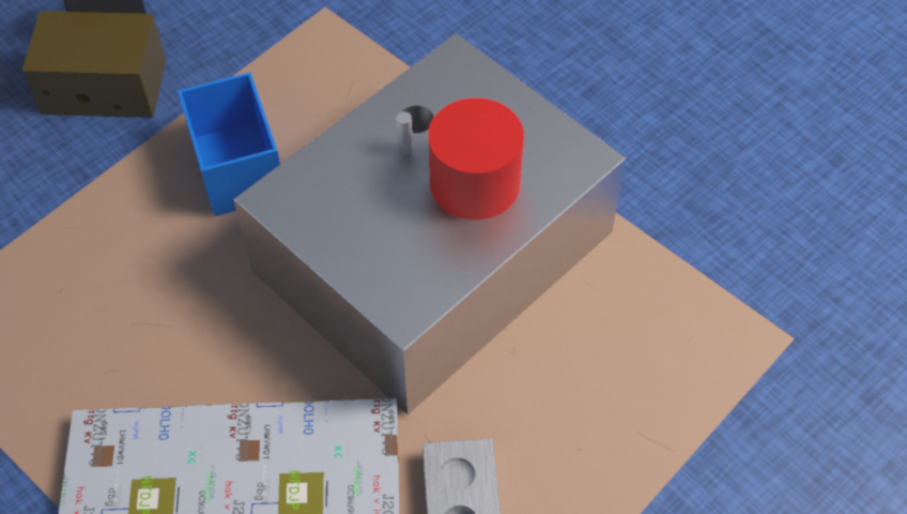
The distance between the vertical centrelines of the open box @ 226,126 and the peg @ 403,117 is 12.2 cm.
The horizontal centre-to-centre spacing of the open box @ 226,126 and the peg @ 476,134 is 16.9 cm.
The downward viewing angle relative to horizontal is 57°.
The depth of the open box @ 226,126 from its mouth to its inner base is 4.6 cm.
